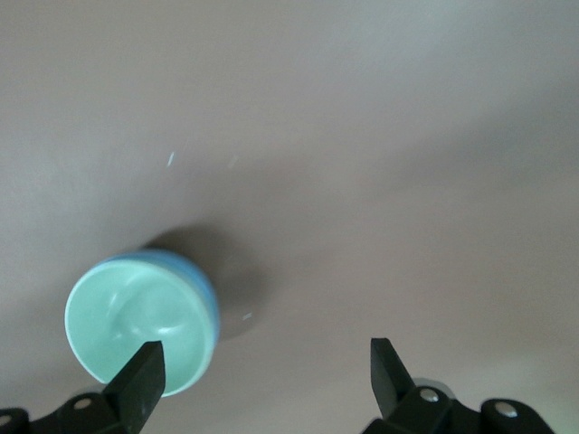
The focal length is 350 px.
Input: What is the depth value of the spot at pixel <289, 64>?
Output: 295 mm
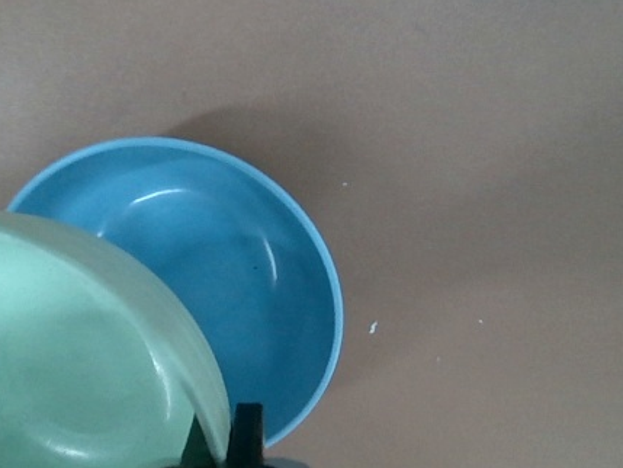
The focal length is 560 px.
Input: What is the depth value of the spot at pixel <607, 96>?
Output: 233 mm
